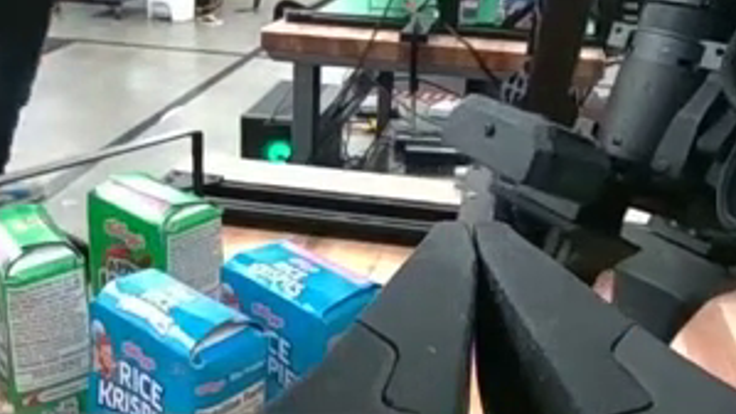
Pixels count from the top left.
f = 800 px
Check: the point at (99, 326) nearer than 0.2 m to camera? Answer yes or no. no
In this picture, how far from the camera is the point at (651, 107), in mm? roughly 300 mm
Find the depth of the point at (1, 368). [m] roughly 0.397 m
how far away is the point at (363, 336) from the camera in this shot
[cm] roughly 7.3 cm
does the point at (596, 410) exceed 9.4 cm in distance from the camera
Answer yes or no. no
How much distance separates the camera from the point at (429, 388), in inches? roughly 2.5 in
